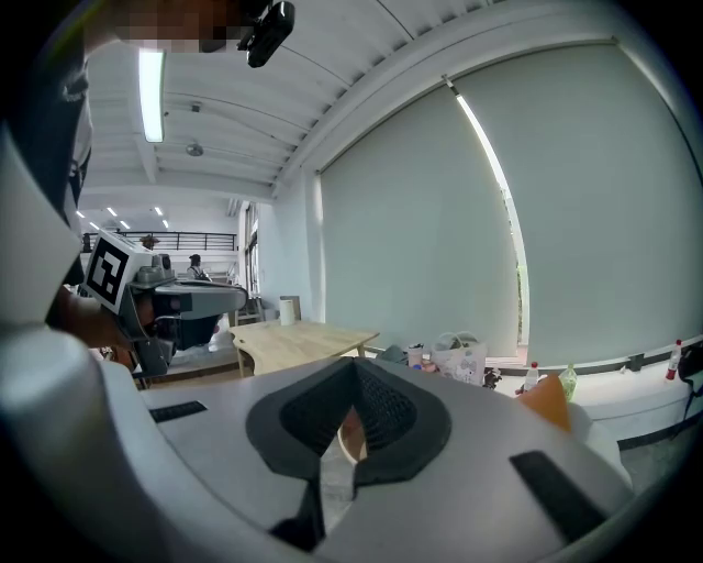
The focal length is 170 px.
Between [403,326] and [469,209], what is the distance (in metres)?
0.972

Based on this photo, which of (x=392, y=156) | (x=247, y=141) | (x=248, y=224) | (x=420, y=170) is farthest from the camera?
(x=248, y=224)

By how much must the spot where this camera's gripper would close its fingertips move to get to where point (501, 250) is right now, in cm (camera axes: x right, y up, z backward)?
(86.1, 20.5, -68.0)

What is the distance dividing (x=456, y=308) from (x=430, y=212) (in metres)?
0.682

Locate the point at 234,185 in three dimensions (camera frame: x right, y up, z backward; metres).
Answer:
(-1.961, 1.469, -2.145)

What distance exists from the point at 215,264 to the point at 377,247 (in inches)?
298.35

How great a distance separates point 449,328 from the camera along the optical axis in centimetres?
103.0

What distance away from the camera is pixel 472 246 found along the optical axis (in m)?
0.904

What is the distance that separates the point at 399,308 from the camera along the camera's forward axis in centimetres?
130.4

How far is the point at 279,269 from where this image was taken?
257.6 centimetres

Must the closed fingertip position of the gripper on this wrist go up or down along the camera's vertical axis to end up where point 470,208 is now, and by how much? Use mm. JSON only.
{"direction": "up", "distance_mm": 479}

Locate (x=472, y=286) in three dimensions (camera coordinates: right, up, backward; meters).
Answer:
(0.736, -0.066, -0.919)

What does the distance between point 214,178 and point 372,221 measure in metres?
2.603

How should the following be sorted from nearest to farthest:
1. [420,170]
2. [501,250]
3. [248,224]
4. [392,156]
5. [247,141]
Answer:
[501,250] < [420,170] < [392,156] < [247,141] < [248,224]

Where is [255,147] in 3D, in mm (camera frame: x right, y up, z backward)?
(-1335, 1706, -1689)

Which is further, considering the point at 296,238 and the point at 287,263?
the point at 287,263

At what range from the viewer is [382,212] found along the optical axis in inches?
53.36

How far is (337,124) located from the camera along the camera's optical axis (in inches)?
54.77

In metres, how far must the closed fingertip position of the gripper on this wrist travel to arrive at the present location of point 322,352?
0.835

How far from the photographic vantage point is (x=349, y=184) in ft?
5.248

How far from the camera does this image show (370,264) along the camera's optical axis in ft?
4.864

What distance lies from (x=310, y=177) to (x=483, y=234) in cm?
207.1

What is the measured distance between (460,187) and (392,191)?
538 mm

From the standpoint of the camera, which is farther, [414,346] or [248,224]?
[248,224]

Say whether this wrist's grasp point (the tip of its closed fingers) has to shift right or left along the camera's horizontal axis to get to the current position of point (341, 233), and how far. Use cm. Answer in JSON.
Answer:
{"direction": "left", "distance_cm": 14.9}

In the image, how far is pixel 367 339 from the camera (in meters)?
1.015

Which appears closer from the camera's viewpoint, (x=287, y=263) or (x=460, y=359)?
(x=460, y=359)
